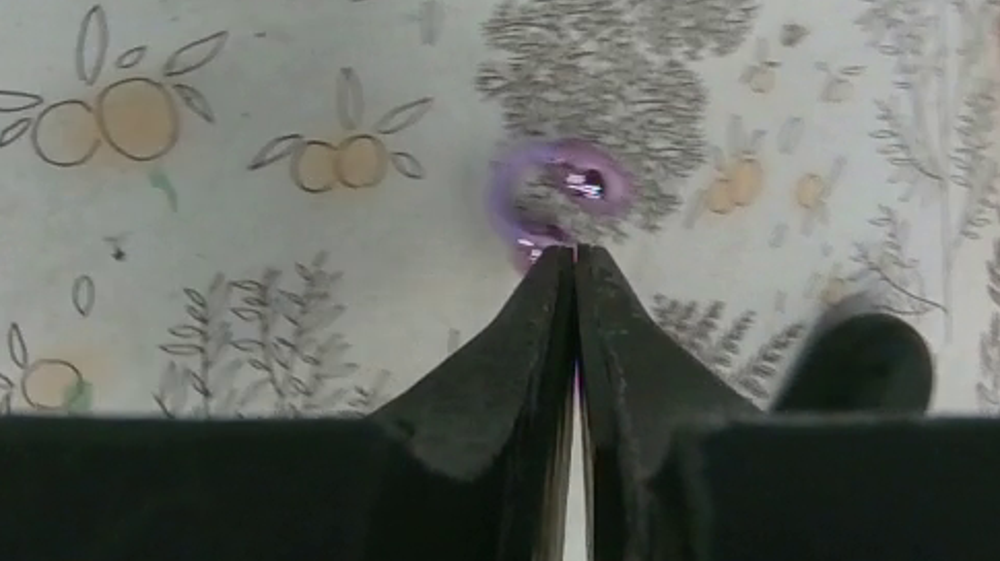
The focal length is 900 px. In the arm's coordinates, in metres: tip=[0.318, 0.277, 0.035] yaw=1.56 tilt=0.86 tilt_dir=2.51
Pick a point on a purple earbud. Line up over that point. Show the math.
Purple earbud: at (580, 168)
Spot straight below the gripper: (485, 222)
Gap right in the image ≈ 0.022 m
Gap up in the image ≈ 0.008 m
Image right, in the arm's axes = (cos(yaw), sin(yaw)) = (cos(1.56), sin(1.56)) = (0.011, 1.000)
Image up, in the arm's axes = (-sin(yaw), cos(yaw)) = (-1.000, 0.011)
Move = gap right × image right + gap up × image up = 0.022 × (0.011, 1.000) + 0.008 × (-1.000, 0.011) = (-0.008, 0.022) m
Target = tip + move = (0.318, 0.277) + (-0.008, 0.022) = (0.310, 0.299) m
Distance to move = √((-0.008)² + 0.022²) = 0.023 m
Already lined up (within 0.02 m)? 0.023 ≥ 0.02, so no
